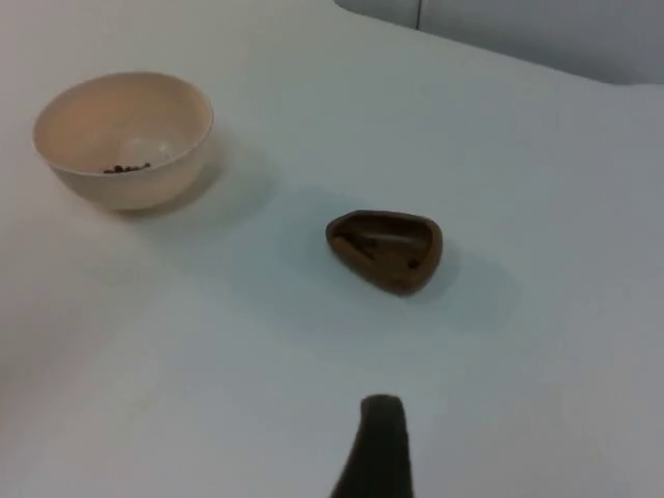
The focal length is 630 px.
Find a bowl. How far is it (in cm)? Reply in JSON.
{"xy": [137, 123], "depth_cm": 59.3}
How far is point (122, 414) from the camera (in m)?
0.422
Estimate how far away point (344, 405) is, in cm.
42.6
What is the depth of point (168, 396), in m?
0.431
